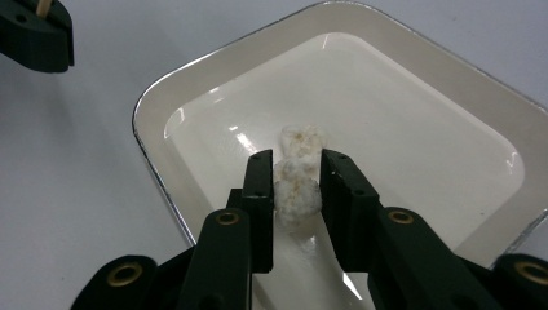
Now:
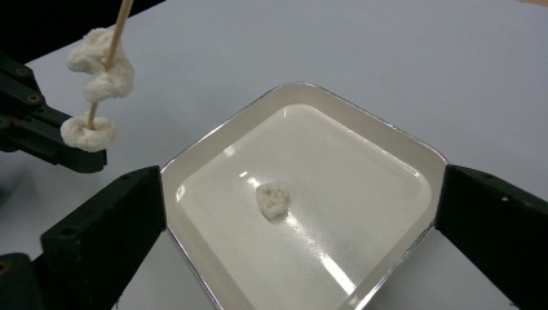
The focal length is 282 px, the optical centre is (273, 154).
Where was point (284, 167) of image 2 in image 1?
[320, 108]
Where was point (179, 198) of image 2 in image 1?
[170, 129]
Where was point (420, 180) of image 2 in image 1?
[509, 150]
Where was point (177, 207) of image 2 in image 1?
[166, 141]
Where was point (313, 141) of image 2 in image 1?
[360, 81]
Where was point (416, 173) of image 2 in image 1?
[504, 141]
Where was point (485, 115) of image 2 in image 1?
out of view
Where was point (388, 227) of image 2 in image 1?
[465, 207]
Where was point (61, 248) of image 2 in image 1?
on the gripper
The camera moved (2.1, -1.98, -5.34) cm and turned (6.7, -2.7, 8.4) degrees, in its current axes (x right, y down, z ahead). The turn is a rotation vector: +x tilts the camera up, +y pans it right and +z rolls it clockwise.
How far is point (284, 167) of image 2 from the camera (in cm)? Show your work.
Same point in image 1: (320, 108)
Lens distortion: small
Corrected for the turn = (320, 108) rotated by (-6.7, 2.7, -8.4) degrees = (328, 134)
Disparity in x = 328 - 284 = 44 px
Pixels from centre = 328 - 273 = 55 px
Depth = (focal length * move right - pixels from centre * move ahead) / disparity = (282 * 2.1 - 55 * (-5.34)) / 44 = (592.2 - (-293.7)) / 44 = 885.9 / 44 = 20.1 cm
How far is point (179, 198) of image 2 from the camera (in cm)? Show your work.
Same point in image 1: (170, 129)
Lens distortion: small
Corrected for the turn = (170, 129) rotated by (-6.7, 2.7, -8.4) degrees = (185, 176)
Disparity in y = 176 - 198 = -22 px
Pixels from centre = 176 - 154 = 22 px
Depth = (focal length * move down - pixels from centre * move ahead) / disparity = (282 * (-1.98) - 22 * (-5.34)) / (-22) = (-558.36 - (-117.48)) / (-22) = -440.88 / (-22) = 20.0 cm
